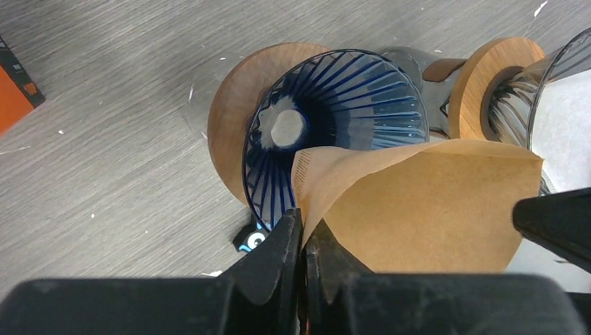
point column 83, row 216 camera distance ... 316 millimetres
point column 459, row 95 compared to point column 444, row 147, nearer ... Point column 444, row 147
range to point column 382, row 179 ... 162 millimetres
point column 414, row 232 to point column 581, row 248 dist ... 60 millimetres
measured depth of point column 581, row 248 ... 114 millimetres
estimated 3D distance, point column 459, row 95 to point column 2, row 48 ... 309 millimetres
